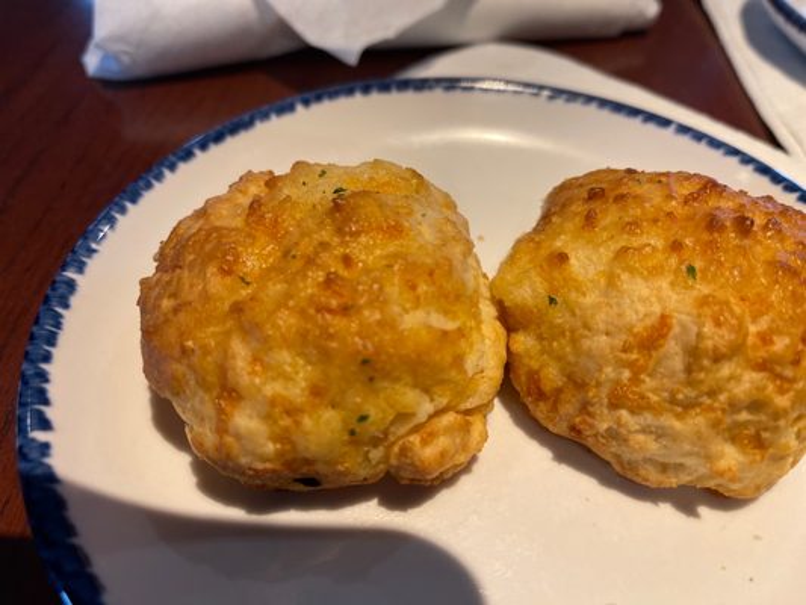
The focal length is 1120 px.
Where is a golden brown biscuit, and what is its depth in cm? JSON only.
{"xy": [324, 330], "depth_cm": 21.3}
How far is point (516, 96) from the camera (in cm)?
31.1
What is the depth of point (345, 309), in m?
0.215
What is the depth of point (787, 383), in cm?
22.0
